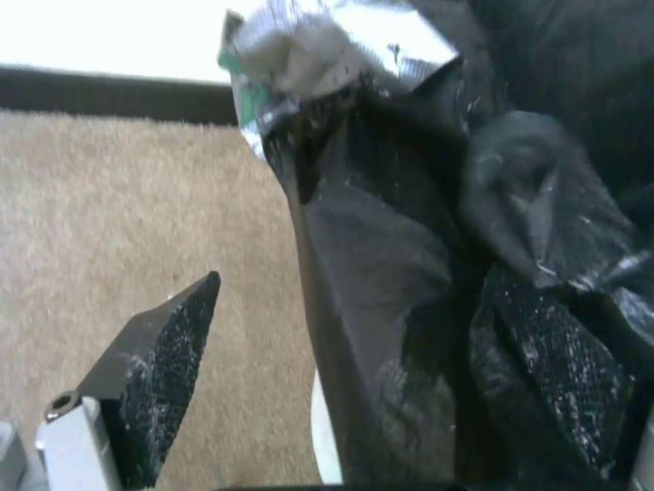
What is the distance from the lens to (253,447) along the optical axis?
350mm

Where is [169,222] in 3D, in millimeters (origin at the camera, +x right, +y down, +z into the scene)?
(-205, -26, 437)

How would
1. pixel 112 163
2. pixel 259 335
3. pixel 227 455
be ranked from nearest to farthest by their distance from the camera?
pixel 227 455, pixel 259 335, pixel 112 163

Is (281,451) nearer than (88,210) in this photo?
Yes

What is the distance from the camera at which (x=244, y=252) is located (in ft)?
1.438

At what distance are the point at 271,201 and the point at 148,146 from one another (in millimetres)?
188

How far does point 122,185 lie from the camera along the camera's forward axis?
0.447 m

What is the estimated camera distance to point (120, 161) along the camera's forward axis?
462 mm

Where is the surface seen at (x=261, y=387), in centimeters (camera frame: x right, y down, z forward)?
(-7.2, 11.8, 37.5)

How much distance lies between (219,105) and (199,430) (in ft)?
1.130

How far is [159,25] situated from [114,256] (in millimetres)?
226

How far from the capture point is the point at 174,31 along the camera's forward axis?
1.402ft

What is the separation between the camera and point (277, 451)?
1.159 ft

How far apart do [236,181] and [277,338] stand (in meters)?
0.188

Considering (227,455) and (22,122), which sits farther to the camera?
(22,122)

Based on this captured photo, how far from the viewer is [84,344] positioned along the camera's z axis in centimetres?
35.9

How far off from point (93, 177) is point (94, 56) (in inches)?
4.74

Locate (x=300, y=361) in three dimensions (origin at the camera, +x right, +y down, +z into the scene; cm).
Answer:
(-3.0, 10.0, 39.4)

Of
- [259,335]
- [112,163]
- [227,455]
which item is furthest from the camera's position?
[112,163]

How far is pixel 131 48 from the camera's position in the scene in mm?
435

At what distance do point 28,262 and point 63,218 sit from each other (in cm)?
5.3

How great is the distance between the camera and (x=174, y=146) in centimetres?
48.7

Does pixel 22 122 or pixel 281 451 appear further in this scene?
pixel 22 122
